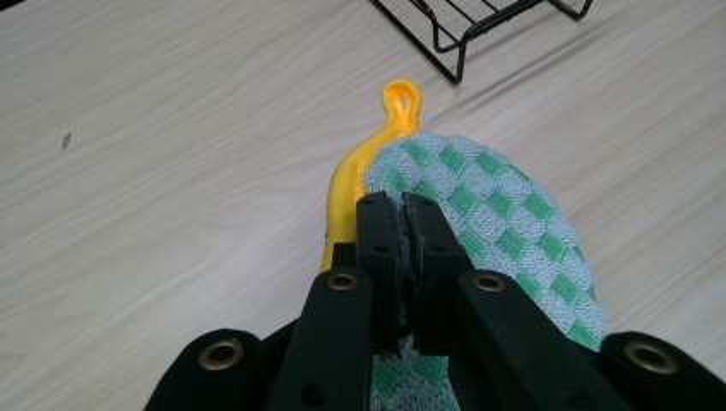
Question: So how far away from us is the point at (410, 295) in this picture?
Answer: 9 cm

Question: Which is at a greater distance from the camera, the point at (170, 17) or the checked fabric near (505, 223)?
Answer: the point at (170, 17)

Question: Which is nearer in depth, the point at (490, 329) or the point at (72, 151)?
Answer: the point at (490, 329)

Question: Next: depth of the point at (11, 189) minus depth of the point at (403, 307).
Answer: 17 cm

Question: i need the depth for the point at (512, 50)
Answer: 26 cm

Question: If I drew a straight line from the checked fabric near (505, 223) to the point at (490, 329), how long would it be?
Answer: 9 cm

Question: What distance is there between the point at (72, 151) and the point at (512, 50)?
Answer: 33 cm

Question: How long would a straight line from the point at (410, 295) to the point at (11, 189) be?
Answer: 32 cm

